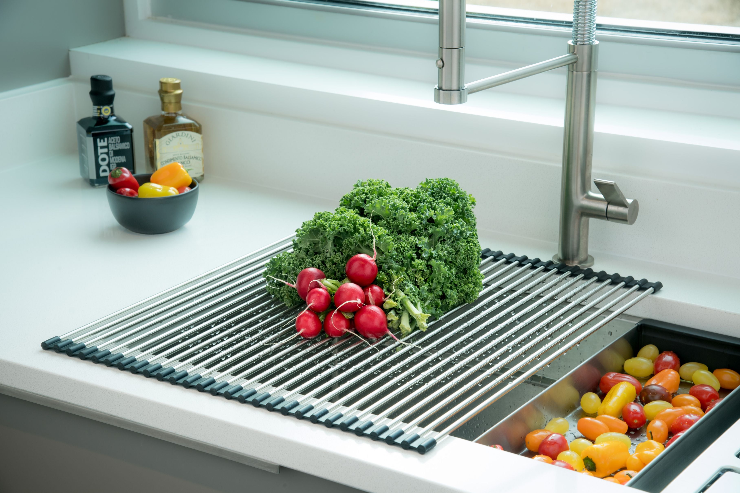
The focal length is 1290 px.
Can I get the width of the balsamic vinegar bottle at (104, 136), in meters? 0.09 metres.
Q: distance between the balsamic vinegar bottle at (104, 136) and the olive oil bottle at (173, 134), in meters? 0.11 metres.
Before the grasp: does the bunch of radishes fit within a 0.3 metres grip aperture? Yes.
What does the olive oil bottle at (173, 134) measure across, in meters? 0.09 metres.
Between the bunch of radishes and the olive oil bottle at (173, 134), which is at greater depth? The olive oil bottle.
depth of the dark gray ceramic bowl
[meters] 1.86 metres.
